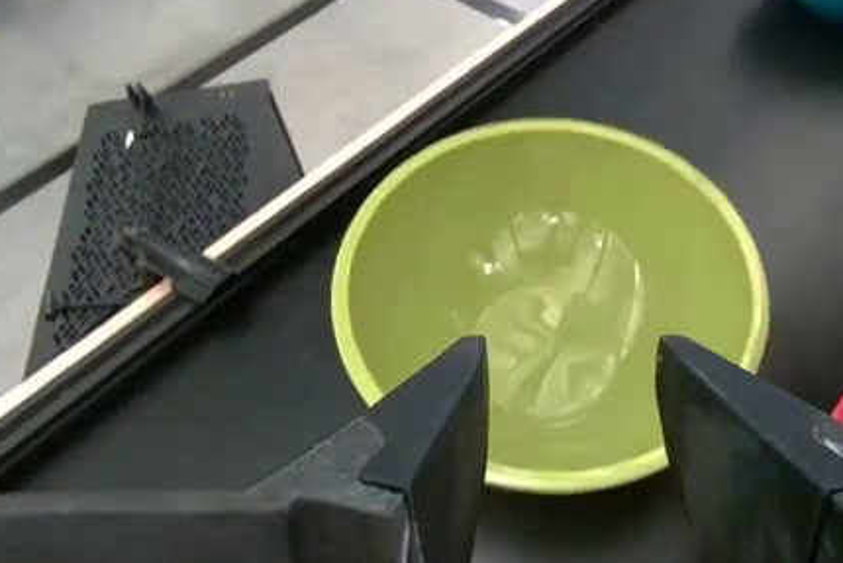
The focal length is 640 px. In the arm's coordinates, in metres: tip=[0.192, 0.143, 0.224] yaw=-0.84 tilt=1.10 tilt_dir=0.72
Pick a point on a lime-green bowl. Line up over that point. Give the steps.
Lime-green bowl: pixel (547, 301)
Where the gripper would land: below the image
Error right in the image ~ 0.011 m
Error up in the image ~ 0.168 m
Image right, in the arm's axes = (cos(yaw), sin(yaw)) = (cos(-0.84), sin(-0.84)) = (0.667, -0.745)
Image up, in the arm's axes = (-sin(yaw), cos(yaw)) = (0.745, 0.667)
Move = error right * image right + error up * image up = 0.011 * (0.667, -0.745) + 0.168 * (0.745, 0.667) = (0.132, 0.104) m
Target = tip + move = (0.192, 0.143) + (0.132, 0.104) = (0.324, 0.247) m
Distance to move = sqrt(0.132**2 + 0.104**2) = 0.168 m
Lined up already (within 0.02 m)? 0.168 >= 0.02, so no
